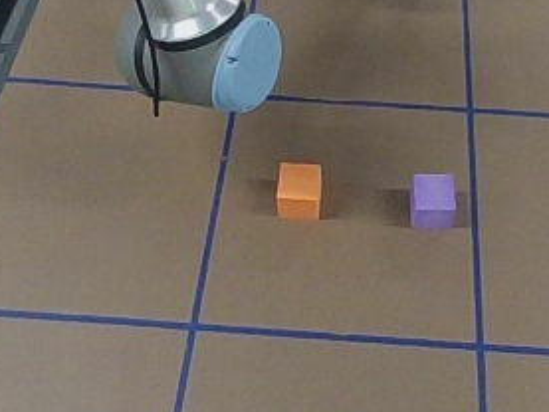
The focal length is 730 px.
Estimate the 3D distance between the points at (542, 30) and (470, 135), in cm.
28.0
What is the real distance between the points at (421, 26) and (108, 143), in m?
0.59
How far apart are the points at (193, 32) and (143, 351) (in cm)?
47.2
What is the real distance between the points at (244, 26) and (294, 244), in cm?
40.2
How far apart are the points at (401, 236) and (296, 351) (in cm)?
22.9
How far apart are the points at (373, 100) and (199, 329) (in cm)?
47.4
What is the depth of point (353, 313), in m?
1.03
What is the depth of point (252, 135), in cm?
119.9
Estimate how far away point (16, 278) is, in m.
1.06
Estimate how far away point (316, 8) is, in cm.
136.7
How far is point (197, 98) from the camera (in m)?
0.85
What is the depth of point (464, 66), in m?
1.29
